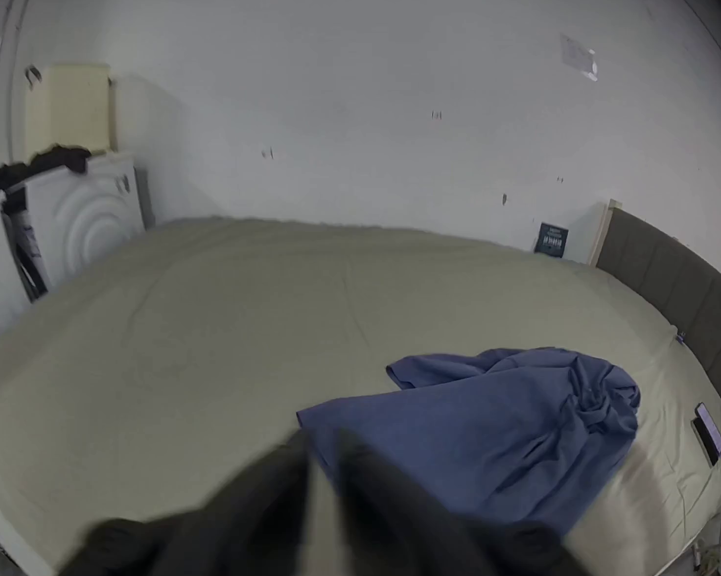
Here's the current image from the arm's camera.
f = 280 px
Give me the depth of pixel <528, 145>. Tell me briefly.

The picture puts pixel <528, 145> at a depth of 93.9 cm.

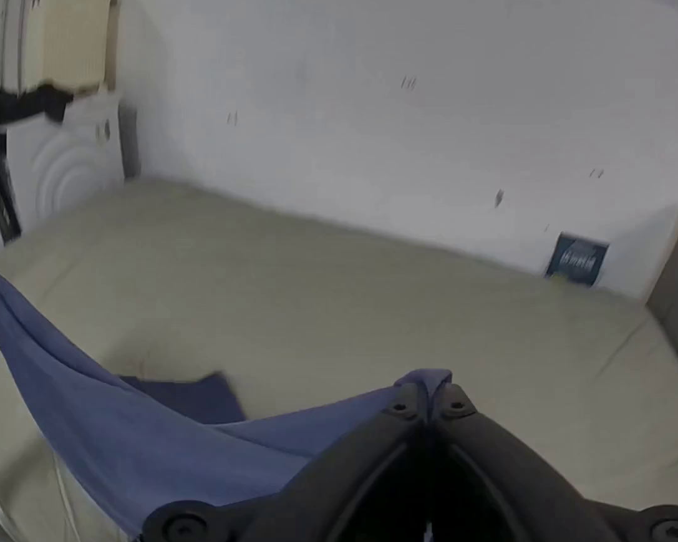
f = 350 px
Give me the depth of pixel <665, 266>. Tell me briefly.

The picture puts pixel <665, 266> at a depth of 74.5 cm.

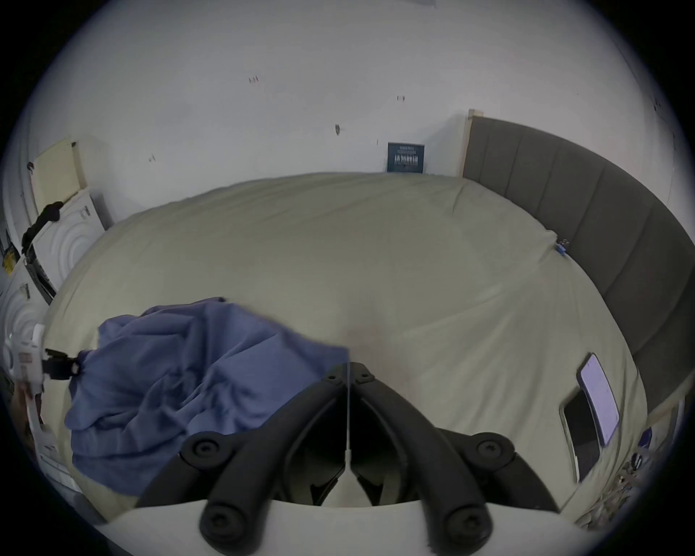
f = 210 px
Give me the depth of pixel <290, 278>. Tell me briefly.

The picture puts pixel <290, 278> at a depth of 30.2 cm.

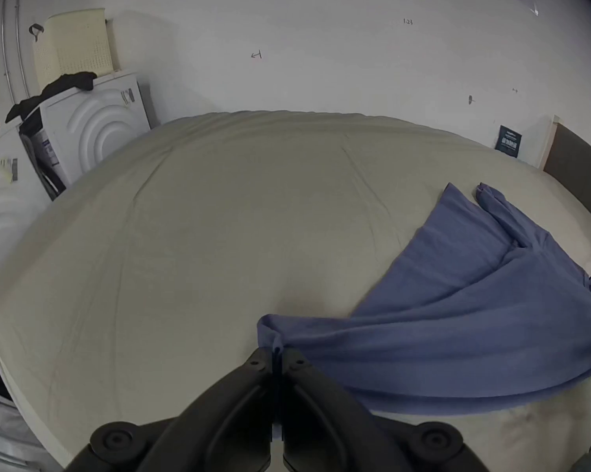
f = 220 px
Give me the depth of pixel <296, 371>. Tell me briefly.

The picture puts pixel <296, 371> at a depth of 8.1 cm.

